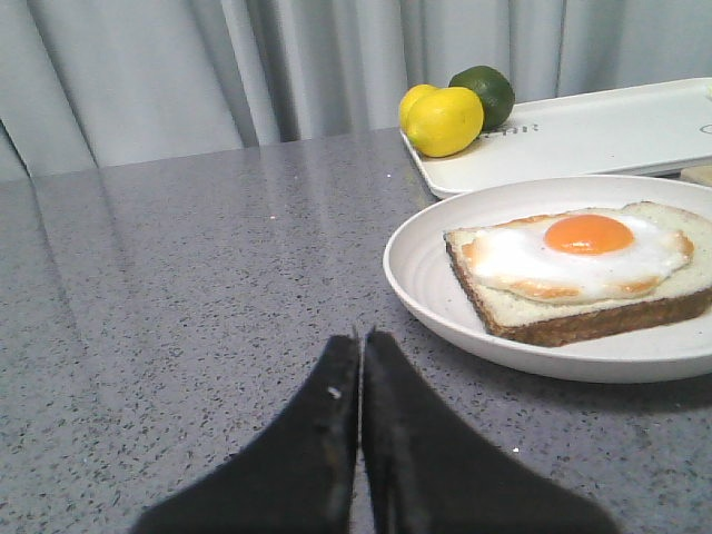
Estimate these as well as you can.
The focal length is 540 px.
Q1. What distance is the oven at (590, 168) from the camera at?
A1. I can't see the oven here.

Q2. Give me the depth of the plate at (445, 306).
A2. The depth is 0.283 m.

